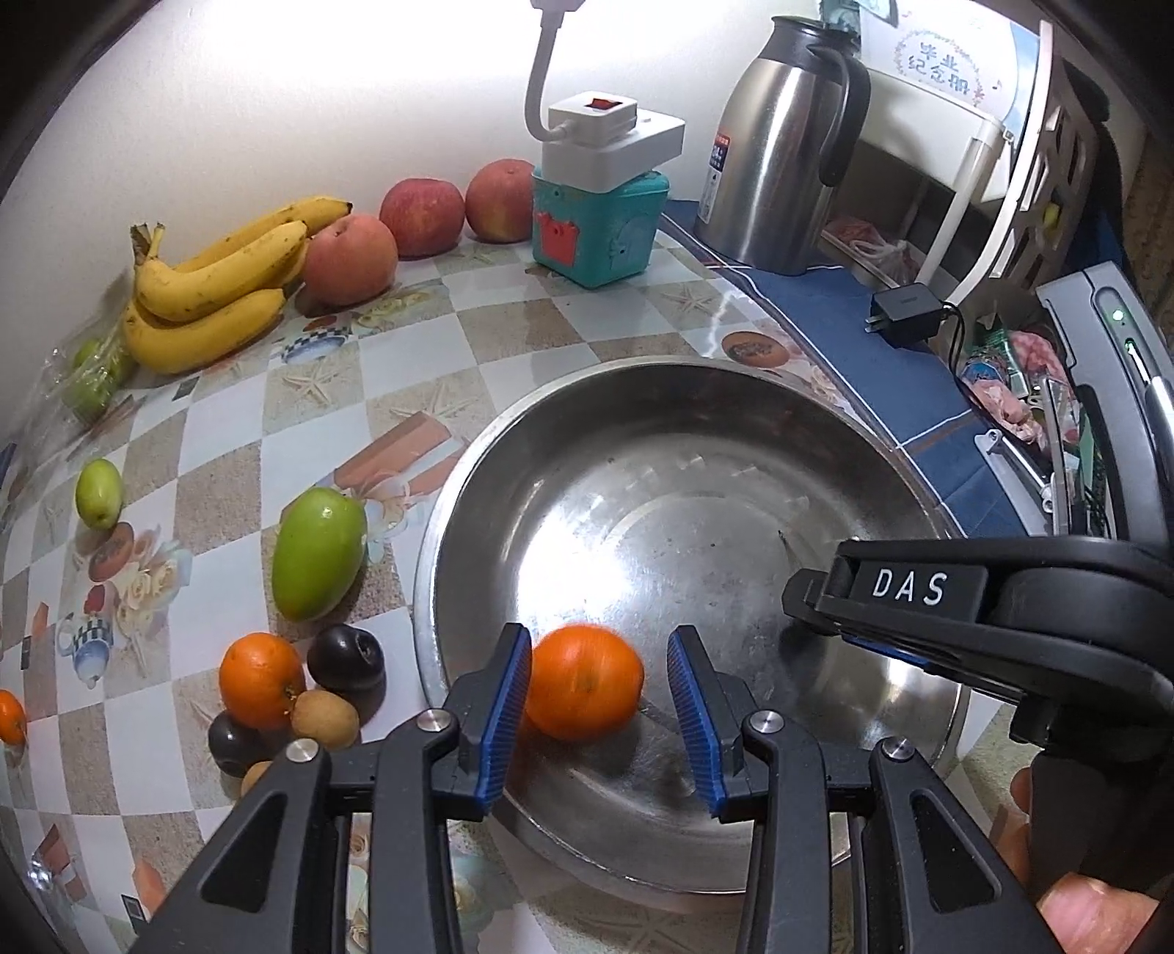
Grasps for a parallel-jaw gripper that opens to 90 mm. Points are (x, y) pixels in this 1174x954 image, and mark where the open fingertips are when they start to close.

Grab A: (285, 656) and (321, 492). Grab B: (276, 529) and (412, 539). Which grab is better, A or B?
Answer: B

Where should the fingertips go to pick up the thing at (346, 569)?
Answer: [[263, 598], [407, 534]]

